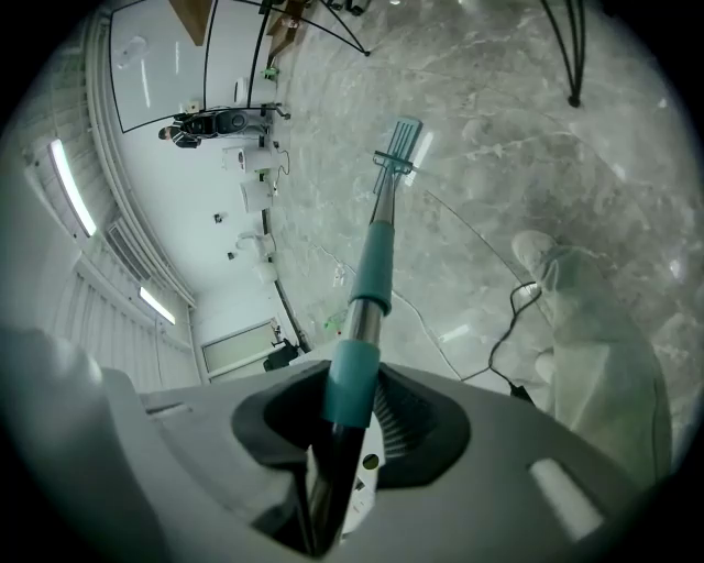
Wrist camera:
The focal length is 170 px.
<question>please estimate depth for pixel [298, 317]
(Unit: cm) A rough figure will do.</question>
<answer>Roughly 351 cm from the viewpoint.</answer>
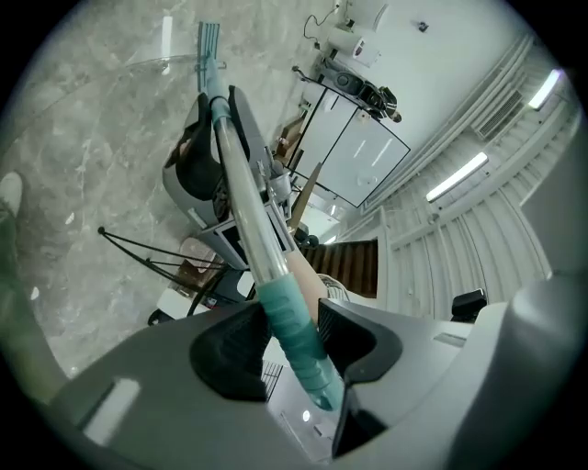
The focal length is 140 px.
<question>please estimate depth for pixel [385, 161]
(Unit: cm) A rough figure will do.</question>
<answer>Roughly 160 cm from the viewpoint.</answer>
